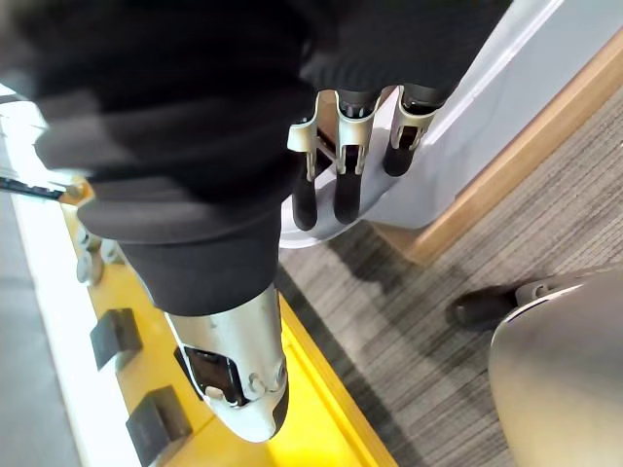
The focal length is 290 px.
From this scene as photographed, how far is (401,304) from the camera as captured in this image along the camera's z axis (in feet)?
1.92

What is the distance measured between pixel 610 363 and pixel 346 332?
53.5 cm

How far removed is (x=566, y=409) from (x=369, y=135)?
144 millimetres

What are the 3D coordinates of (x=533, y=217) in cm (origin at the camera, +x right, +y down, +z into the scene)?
(38.2, -4.6, 49.4)

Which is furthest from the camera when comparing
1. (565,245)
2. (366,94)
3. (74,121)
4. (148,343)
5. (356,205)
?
(148,343)

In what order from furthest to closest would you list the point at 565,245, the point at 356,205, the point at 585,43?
the point at 565,245, the point at 585,43, the point at 356,205

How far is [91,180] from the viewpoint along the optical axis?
0.05 meters

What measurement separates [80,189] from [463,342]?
1017 millimetres

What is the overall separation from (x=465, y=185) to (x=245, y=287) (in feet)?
1.33

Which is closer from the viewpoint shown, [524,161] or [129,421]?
[524,161]

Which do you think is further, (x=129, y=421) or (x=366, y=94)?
(x=129, y=421)

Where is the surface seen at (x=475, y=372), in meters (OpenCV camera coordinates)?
(0.294, 0.219, 0.510)

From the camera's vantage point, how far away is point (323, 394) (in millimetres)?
434

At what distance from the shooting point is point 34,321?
914mm

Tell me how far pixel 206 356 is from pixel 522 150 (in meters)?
0.45

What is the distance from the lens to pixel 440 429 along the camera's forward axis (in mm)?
526

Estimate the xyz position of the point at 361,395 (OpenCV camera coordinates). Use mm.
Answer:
(116, 306, 602)

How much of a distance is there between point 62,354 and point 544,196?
4.205ft

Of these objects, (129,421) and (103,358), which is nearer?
(129,421)

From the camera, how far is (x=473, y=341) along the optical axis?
518mm

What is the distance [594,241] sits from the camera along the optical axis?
45.3 centimetres

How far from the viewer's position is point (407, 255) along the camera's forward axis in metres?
0.43

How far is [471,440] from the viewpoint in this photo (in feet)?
1.64
